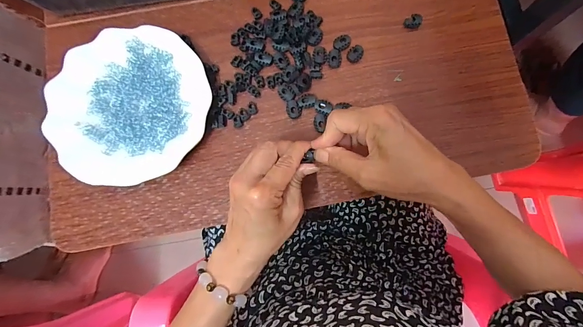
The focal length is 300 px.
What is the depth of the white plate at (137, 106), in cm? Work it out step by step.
Opposite edges: (45, 100), (212, 100)
True size ≈ 20.0 cm
Size in pixels = 212 − 45 = 167 px
Depth = focal length × true size ÷ size in pixels = 300 × 20.0 ÷ 167 = 35.9 cm
